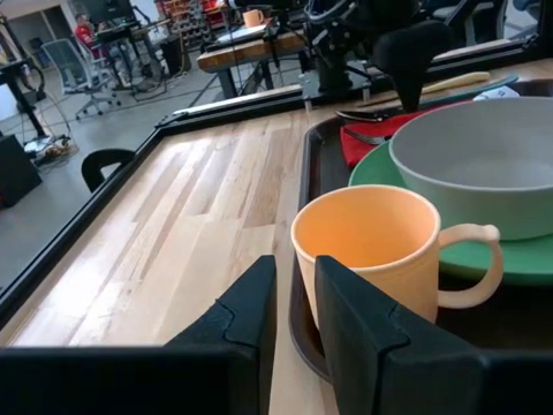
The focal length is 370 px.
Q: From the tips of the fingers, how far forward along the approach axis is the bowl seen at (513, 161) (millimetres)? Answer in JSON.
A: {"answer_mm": 255}
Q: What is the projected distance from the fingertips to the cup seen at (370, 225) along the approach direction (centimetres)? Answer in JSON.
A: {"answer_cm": 13.9}
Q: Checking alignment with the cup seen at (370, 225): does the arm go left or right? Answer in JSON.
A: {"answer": "right"}
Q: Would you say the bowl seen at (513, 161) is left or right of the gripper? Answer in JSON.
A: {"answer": "right"}
